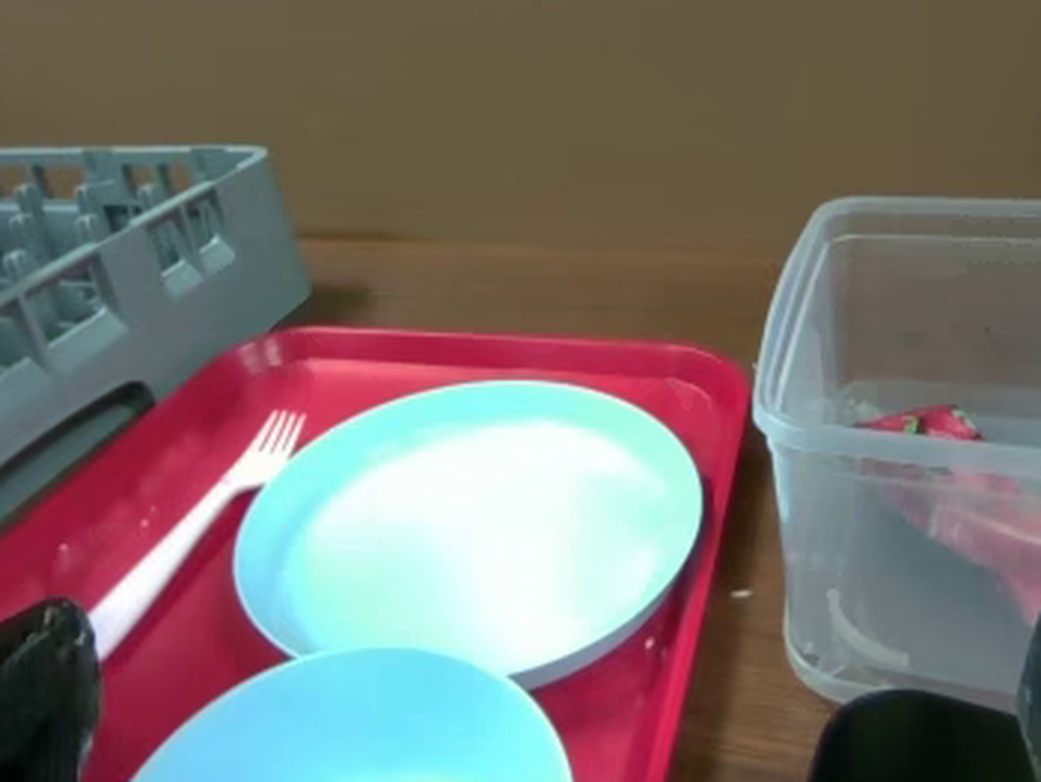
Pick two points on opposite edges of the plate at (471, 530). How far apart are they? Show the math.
Actual size ≈ 17.9 cm
Opposite edges: (256, 498), (687, 553)
Size in the image = √((687 − 256)² + (553 − 498)²) = 434 px
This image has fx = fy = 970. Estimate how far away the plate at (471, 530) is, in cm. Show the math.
Depth = focal length × actual size / size in the image = 970 × 17.9 / 434 = 40.0 cm
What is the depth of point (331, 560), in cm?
38.7
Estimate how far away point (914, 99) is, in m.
0.55
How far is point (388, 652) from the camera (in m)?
0.28
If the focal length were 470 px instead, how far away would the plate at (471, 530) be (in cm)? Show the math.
Depth = focal length × actual size / size in the image = 470 × 17.9 / 434 = 19.4 cm
